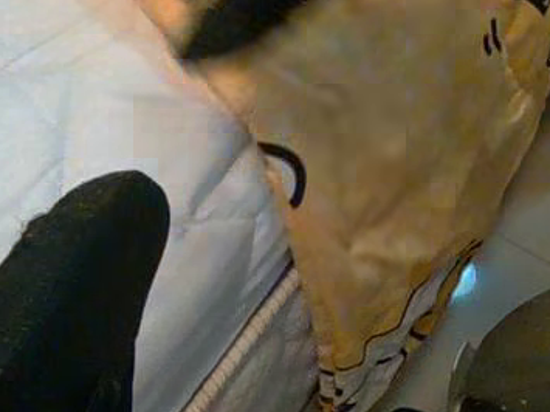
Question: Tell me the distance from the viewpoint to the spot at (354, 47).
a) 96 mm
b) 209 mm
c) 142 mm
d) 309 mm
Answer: d) 309 mm

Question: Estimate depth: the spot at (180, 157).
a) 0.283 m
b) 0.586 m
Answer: a) 0.283 m

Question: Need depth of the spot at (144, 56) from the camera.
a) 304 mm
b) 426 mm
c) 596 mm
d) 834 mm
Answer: a) 304 mm

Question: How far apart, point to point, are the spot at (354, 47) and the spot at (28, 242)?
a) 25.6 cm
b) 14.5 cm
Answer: a) 25.6 cm

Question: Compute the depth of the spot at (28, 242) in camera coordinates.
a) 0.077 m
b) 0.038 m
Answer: a) 0.077 m

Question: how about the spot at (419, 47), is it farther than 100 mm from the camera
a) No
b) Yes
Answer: b) Yes

